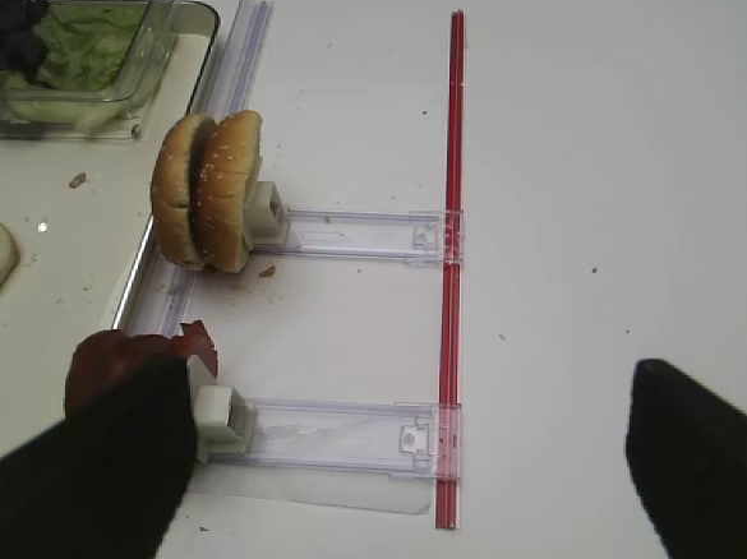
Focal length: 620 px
[request] Tell me the gap between the fingertips and the patties.
[reply] 0.218 metres
